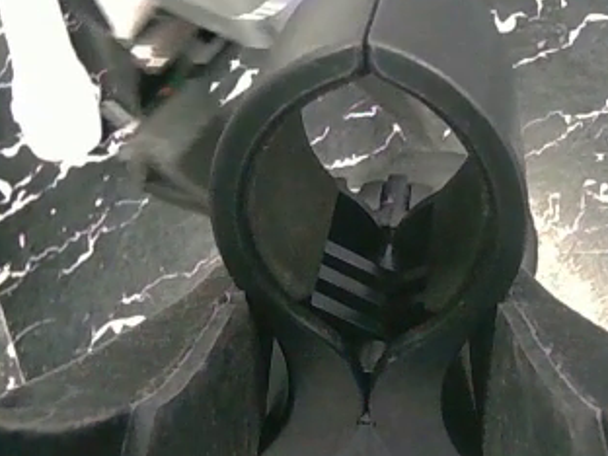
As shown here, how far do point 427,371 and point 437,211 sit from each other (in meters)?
0.03

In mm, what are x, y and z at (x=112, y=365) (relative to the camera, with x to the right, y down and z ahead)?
(-21, 15, 87)

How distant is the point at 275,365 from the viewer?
8.8 cm

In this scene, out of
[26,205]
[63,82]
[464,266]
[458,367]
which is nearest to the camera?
[458,367]

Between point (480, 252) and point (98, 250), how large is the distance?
0.40m

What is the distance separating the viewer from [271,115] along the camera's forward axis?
3.97 inches

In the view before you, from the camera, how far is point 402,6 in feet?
0.34

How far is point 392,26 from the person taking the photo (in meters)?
0.10

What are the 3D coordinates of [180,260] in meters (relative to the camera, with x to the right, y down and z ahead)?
(-0.072, 0.018, 0.468)

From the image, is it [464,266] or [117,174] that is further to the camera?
[117,174]

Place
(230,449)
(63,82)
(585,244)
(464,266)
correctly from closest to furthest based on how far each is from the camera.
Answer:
(230,449) < (464,266) < (585,244) < (63,82)

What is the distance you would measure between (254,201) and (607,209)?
1.145ft

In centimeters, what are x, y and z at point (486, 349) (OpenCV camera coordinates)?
(2.2, 1.4, 9.0)

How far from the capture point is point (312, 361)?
0.12 metres

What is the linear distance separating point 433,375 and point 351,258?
0.03 metres

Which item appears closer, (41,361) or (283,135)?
(283,135)

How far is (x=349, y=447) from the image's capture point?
0.13 metres

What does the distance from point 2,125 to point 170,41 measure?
337 mm

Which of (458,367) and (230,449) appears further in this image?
(458,367)

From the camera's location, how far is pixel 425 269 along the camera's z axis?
0.427 ft

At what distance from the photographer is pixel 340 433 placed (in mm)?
127

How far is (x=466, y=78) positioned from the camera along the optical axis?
97 millimetres

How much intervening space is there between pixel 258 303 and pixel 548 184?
346mm
